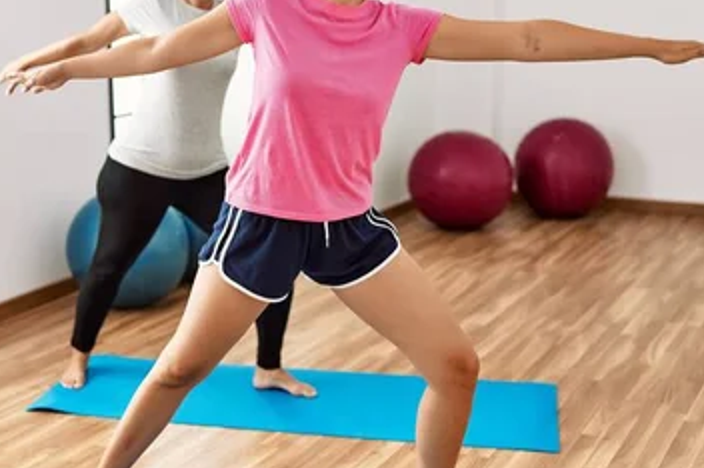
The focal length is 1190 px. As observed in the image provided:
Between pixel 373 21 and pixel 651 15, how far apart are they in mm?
4738

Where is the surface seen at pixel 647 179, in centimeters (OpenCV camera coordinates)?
(166, -31, 686)

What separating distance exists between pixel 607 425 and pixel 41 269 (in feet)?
7.74

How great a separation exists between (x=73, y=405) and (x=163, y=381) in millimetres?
1183

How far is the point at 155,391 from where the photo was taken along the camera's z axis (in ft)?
8.13

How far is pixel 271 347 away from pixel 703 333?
5.57ft

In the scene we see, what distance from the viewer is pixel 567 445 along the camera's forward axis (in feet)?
10.9

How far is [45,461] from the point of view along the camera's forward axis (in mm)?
3127

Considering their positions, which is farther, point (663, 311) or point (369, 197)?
point (663, 311)

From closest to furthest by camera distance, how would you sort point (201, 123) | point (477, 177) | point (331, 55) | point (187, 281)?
point (331, 55)
point (201, 123)
point (187, 281)
point (477, 177)

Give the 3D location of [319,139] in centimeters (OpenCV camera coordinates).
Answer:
(-6, -18, 227)

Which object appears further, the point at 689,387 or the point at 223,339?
the point at 689,387

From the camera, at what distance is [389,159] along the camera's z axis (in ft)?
21.6

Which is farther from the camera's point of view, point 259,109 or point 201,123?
point 201,123

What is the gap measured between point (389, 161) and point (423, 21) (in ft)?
14.0

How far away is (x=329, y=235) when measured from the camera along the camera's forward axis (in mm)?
2341

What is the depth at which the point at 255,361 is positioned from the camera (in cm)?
401

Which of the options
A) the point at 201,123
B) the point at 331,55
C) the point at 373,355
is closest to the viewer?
the point at 331,55

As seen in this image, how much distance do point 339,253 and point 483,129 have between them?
4882 mm

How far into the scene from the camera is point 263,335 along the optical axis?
3.68m

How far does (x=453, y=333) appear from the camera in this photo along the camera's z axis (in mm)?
2428

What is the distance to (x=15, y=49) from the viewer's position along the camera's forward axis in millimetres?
4414

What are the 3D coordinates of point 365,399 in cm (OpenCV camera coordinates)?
(4, 50, 364)
